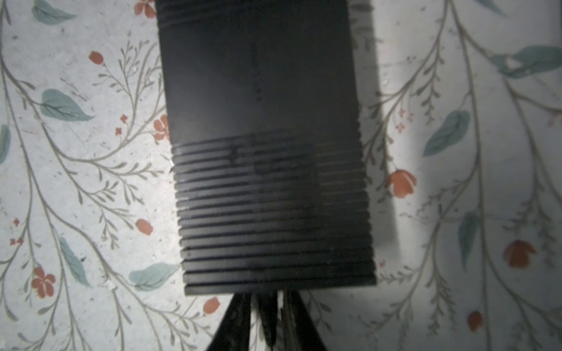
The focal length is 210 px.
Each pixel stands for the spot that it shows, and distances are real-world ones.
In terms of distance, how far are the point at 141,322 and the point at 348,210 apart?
11.5 cm

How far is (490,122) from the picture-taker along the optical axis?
0.299 feet

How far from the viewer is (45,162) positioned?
0.101 meters

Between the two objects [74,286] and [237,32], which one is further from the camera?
[74,286]

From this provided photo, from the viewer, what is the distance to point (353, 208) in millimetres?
69

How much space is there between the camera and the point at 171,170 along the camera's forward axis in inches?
3.86

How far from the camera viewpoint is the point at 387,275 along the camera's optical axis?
9.5 cm

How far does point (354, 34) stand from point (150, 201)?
0.391 feet

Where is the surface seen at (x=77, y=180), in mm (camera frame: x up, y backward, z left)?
(-2, -101, 106)

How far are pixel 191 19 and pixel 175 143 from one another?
43 mm

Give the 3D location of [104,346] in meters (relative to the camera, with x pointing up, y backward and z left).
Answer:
(-0.085, -0.103, 0.093)

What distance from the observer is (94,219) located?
0.101 m

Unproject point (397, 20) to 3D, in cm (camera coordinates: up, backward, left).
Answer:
(6.2, -9.1, -4.9)

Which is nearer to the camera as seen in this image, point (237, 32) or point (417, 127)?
point (237, 32)

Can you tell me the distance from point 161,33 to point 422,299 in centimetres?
14.6

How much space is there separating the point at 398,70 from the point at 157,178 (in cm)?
11.9

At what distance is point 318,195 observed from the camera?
69 millimetres

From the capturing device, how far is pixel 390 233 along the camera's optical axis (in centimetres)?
9.5

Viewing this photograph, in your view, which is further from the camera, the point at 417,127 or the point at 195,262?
the point at 417,127

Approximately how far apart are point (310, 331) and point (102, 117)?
0.419 ft

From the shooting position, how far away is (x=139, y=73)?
9.7 centimetres
